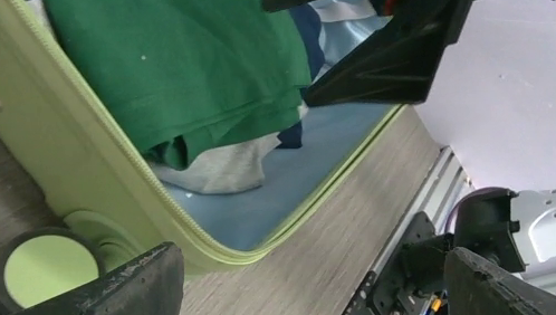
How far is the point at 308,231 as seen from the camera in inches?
19.09

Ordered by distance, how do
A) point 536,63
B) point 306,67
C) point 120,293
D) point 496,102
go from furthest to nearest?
point 496,102 > point 536,63 > point 306,67 > point 120,293

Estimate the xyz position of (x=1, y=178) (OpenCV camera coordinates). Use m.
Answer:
(-0.169, 0.013, 0.310)

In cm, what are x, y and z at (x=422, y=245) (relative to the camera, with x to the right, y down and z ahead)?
(17.3, 10.4, 55.6)

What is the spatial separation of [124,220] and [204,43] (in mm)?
156

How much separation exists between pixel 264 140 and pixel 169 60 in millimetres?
139

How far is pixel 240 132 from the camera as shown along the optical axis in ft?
1.298

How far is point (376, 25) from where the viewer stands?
54.3 centimetres

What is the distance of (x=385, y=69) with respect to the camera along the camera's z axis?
299 millimetres

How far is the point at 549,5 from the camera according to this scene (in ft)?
2.149

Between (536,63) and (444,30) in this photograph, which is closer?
(444,30)

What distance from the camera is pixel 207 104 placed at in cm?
33.8

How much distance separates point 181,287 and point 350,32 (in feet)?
1.501

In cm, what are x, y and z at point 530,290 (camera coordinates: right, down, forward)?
(5.3, 2.8, 9.5)

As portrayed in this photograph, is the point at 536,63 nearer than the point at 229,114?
No

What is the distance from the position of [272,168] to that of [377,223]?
7.85 inches

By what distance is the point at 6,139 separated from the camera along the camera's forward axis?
0.297m

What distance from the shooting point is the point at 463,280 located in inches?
4.76

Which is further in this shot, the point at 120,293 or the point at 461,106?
the point at 461,106

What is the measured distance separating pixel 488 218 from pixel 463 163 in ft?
1.158

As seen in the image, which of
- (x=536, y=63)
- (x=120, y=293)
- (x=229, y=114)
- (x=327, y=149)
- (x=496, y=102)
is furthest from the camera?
(x=496, y=102)

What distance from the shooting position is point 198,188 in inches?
15.36

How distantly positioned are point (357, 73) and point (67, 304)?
9.34 inches
